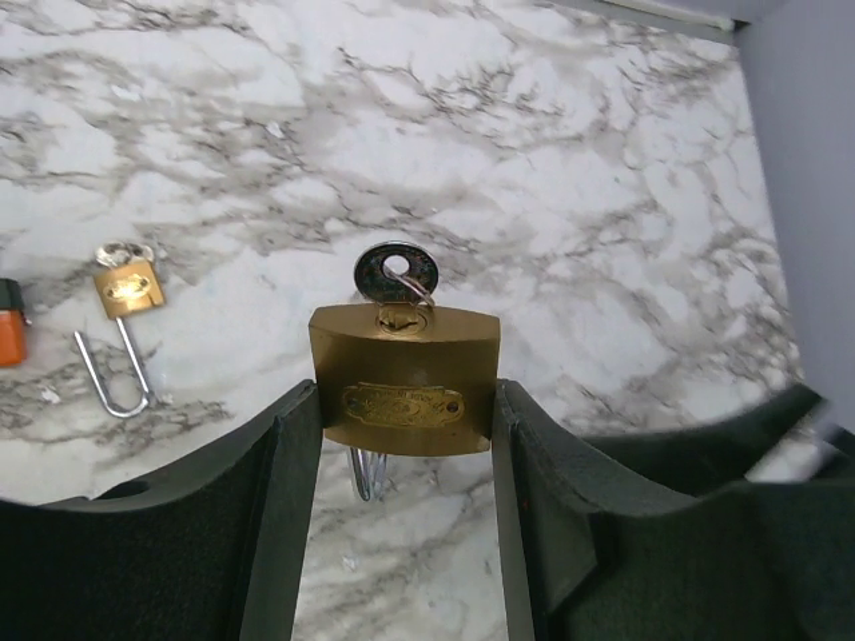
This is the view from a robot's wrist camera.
1. To decrease the gap between the small rectangular brass padlock seen at (405, 367) and the orange-bodied padlock seen at (14, 341) by moving only the small rectangular brass padlock seen at (405, 367), do I sweep it left or right in the image?
Left.
2. If the true camera distance of the small rectangular brass padlock seen at (405, 367) were mistakenly recorded as the distance of the orange-bodied padlock seen at (14, 341), would the recorded value for the orange-bodied padlock seen at (14, 341) be too high or too low?
Too low.
3. With equal real widths, which would appear wider in the image: the orange-bodied padlock seen at (14, 341) or the small rectangular brass padlock seen at (405, 367)?
The small rectangular brass padlock.
4. True or false: from the camera, it is false that the orange-bodied padlock seen at (14, 341) is right of the small rectangular brass padlock seen at (405, 367)?
True.
